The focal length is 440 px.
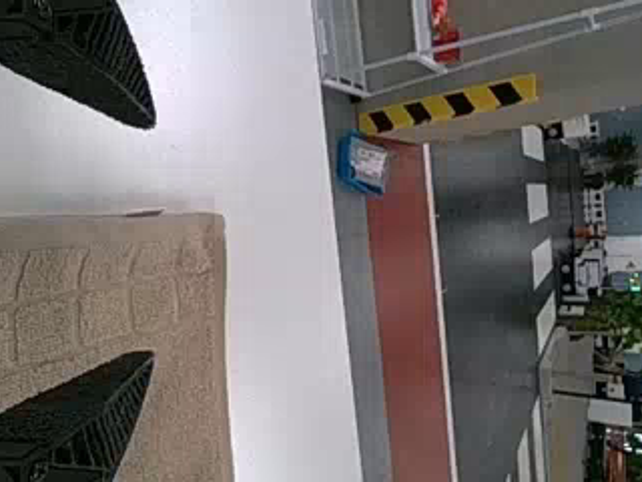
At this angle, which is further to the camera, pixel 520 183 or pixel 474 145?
pixel 520 183

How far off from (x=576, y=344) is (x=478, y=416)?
5.69 m

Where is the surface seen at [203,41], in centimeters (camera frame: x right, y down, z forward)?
(-8.6, -14.7, 31.9)

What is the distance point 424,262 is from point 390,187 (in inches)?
24.05

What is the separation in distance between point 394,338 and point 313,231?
206.1 cm

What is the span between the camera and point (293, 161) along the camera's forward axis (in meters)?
0.39

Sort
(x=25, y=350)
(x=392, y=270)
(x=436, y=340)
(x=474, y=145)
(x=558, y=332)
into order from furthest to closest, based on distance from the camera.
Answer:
(x=558, y=332) > (x=474, y=145) > (x=436, y=340) > (x=392, y=270) > (x=25, y=350)

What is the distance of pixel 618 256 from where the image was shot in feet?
38.96

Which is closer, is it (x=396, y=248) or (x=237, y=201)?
(x=237, y=201)

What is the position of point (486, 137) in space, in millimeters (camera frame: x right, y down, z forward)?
(1634, -1020, 4246)

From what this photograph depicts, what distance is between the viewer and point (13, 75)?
0.22 meters

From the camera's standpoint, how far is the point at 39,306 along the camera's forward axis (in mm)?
203

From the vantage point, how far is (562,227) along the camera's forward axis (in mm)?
8705

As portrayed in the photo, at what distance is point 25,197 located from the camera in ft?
0.73

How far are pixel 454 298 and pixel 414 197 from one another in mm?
962

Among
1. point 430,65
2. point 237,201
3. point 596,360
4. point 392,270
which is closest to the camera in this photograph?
point 237,201

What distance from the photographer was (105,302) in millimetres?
229

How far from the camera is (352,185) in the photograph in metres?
2.01

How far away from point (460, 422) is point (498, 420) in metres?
1.12

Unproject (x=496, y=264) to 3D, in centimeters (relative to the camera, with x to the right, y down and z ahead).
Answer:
(173.6, 22.8, 426.1)

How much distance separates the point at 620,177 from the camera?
1156.5 cm

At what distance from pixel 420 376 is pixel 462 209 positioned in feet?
4.86

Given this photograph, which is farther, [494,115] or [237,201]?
[494,115]
